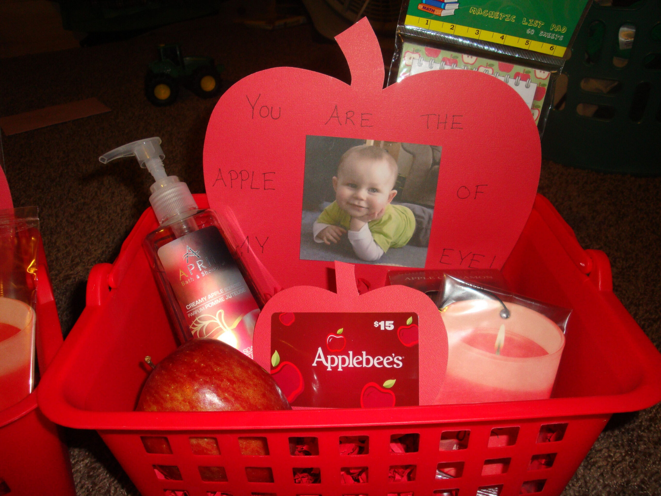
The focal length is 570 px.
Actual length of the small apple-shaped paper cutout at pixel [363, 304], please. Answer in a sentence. I'd guess 10.7 cm.
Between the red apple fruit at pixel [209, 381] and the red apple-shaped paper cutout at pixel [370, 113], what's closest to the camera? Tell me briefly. Looks like the red apple fruit.
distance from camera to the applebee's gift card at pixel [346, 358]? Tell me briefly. 32.5 cm.
